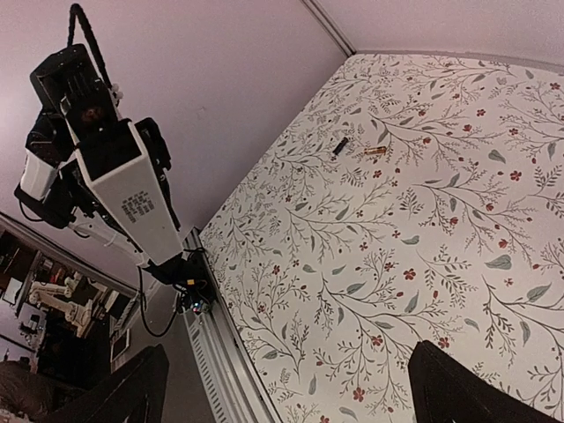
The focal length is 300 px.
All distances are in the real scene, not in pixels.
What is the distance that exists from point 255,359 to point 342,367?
16.9 centimetres

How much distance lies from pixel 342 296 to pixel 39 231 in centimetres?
82.2

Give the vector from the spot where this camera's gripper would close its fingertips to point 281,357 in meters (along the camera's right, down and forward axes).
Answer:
(-0.004, 0.176, 0.336)

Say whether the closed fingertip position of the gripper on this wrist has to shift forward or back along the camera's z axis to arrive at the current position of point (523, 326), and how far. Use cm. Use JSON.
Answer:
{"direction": "forward", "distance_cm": 13.8}

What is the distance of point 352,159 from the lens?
562 millimetres

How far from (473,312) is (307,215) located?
347mm

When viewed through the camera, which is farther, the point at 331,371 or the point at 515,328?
the point at 331,371

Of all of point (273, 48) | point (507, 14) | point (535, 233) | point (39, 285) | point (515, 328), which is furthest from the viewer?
point (39, 285)

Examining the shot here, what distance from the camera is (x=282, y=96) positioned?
82.8 centimetres

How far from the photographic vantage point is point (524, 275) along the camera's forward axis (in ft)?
0.841

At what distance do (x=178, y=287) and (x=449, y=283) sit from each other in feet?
1.941

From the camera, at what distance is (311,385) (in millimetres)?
369

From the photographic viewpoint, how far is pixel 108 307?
97.0 centimetres

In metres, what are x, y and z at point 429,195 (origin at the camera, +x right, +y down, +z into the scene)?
(0.213, -0.021, 0.404)

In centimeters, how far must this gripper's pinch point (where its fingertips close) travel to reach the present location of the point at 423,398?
4.9

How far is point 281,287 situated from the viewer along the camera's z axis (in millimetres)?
512

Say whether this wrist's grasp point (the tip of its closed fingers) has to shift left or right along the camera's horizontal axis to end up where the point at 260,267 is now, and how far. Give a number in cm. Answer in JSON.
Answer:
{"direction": "left", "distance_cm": 4.6}

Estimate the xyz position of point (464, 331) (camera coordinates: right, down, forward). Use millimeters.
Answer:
(204, 137, 276)

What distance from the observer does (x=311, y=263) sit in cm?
49.5

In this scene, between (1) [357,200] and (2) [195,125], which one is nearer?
(1) [357,200]

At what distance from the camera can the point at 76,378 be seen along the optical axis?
2699 millimetres

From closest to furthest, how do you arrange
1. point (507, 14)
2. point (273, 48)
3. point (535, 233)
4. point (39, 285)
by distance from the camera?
1. point (535, 233)
2. point (507, 14)
3. point (273, 48)
4. point (39, 285)

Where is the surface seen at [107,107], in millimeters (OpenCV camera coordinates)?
(-123, -72, 179)

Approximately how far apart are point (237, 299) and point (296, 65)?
2.144 ft

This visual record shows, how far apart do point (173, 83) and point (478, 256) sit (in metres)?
0.748

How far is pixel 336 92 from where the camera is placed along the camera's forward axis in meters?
0.740

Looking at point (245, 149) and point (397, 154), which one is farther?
point (245, 149)
